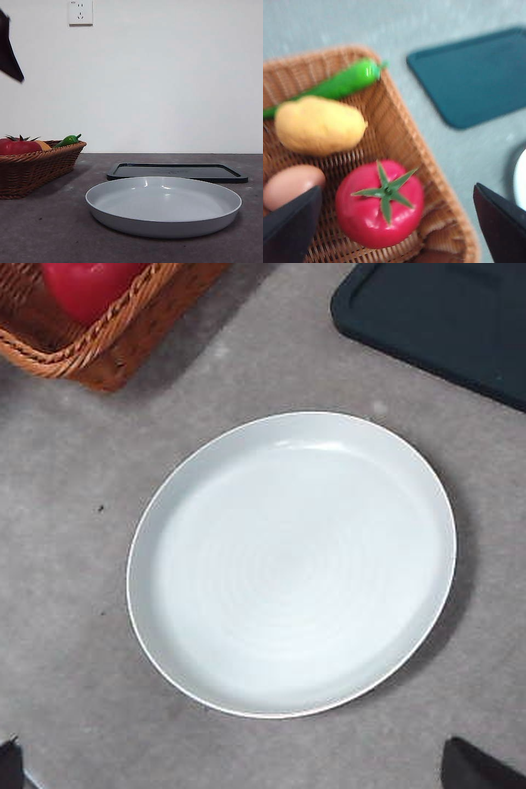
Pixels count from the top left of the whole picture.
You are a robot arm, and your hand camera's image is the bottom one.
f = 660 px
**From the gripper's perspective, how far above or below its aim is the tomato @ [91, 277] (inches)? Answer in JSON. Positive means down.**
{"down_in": -4.4}

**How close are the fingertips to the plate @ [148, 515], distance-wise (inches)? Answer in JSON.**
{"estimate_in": 11.7}

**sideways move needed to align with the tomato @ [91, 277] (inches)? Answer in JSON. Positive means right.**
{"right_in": -3.7}

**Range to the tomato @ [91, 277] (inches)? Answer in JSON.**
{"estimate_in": 17.5}

